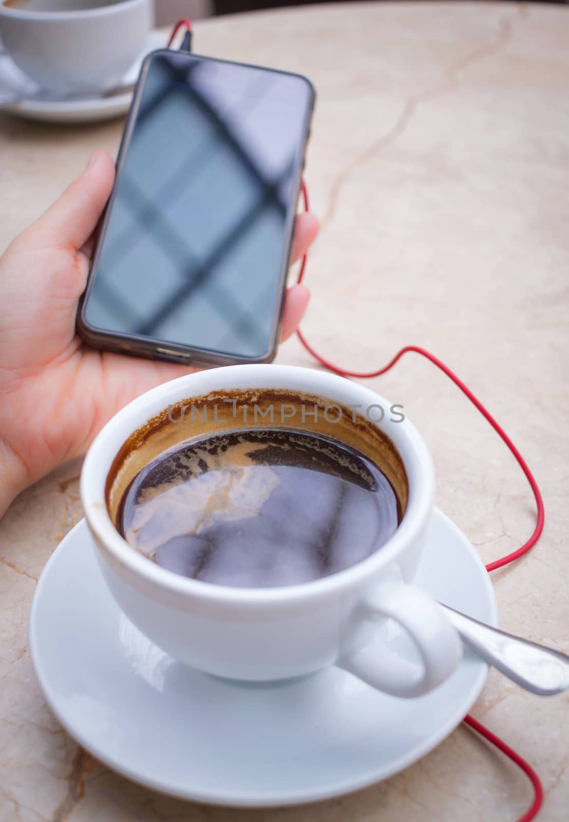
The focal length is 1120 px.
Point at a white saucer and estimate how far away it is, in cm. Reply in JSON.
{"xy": [227, 714], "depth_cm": 32.5}
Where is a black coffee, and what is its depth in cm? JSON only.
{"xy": [259, 508], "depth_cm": 36.5}
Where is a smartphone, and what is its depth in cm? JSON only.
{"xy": [201, 215], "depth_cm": 51.6}
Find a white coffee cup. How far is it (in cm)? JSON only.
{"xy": [291, 608], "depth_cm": 30.0}
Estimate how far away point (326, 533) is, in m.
0.36
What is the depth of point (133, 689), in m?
0.33
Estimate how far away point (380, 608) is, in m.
0.31
